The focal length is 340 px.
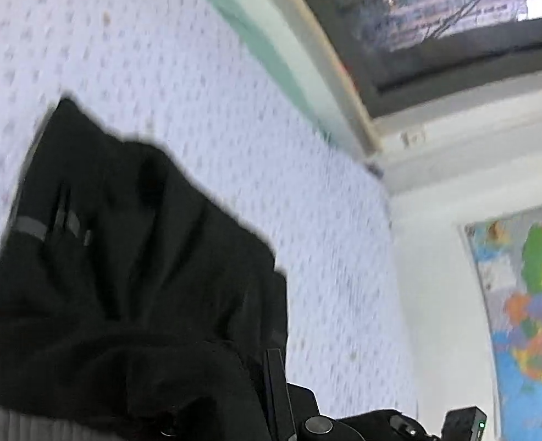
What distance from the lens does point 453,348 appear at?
3.100 ft

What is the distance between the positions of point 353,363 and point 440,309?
469 mm

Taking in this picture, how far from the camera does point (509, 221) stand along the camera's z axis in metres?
1.028

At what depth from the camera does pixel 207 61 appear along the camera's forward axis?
2.100 ft

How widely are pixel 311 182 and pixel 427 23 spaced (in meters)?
0.673

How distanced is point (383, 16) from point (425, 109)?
1.267 ft

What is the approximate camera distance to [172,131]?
474 millimetres

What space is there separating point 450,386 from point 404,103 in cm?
99.2

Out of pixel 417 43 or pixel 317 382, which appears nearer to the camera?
pixel 317 382

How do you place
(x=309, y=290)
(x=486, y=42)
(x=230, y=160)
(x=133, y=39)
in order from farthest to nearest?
(x=486, y=42) > (x=309, y=290) > (x=230, y=160) > (x=133, y=39)

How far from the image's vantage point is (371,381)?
0.763 metres

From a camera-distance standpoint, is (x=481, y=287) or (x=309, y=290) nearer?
(x=309, y=290)

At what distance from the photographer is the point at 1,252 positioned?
204 mm

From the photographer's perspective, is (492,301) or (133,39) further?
(492,301)

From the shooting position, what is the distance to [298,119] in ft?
2.916

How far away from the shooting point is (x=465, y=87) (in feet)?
3.392

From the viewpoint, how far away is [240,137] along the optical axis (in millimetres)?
670

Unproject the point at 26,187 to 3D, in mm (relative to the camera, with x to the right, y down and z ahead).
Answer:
(-205, -36, 233)

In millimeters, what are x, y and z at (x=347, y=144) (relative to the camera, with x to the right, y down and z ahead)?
(273, -278, 1182)

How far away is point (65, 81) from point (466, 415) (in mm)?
674

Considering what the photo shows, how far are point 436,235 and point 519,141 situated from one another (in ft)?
1.628

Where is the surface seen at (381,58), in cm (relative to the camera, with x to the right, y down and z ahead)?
(36.7, -54.7, 99.8)

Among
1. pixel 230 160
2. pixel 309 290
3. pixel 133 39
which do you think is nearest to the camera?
pixel 133 39
